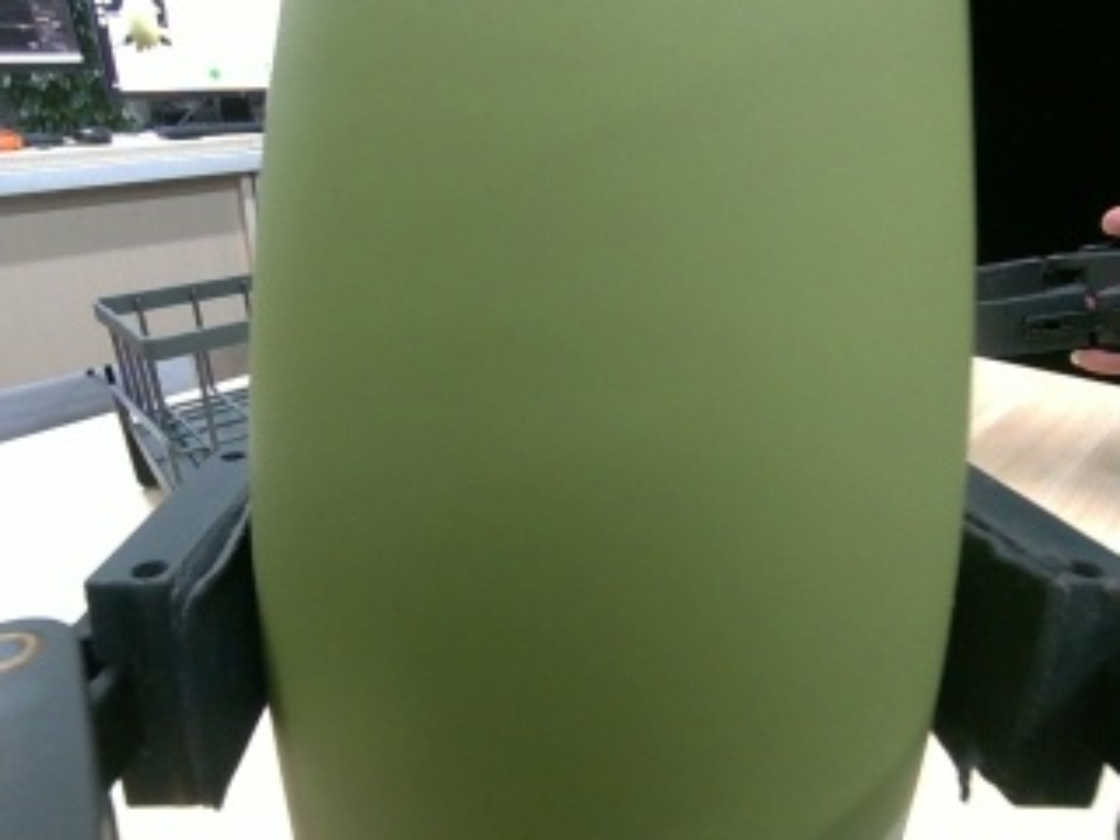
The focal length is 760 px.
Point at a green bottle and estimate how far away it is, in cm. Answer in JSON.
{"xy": [617, 211], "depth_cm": 5.2}
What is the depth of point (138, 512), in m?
0.38
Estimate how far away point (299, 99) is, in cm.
6.0
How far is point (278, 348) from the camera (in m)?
0.07
